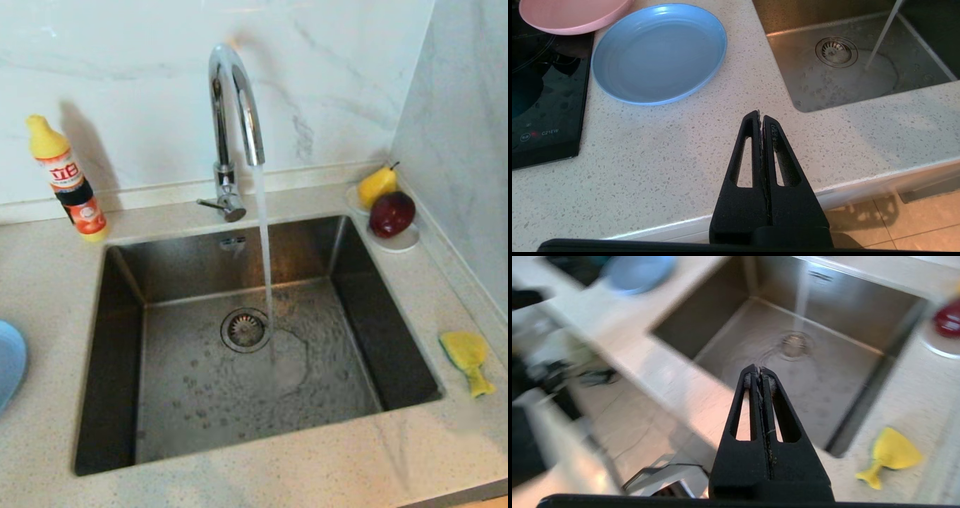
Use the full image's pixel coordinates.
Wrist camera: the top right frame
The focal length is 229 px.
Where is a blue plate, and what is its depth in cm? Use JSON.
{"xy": [659, 52], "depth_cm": 37.8}
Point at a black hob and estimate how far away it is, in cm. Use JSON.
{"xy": [543, 105], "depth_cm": 32.7}
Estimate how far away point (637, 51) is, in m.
0.38
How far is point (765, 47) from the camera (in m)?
0.36
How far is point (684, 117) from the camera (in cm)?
30.9
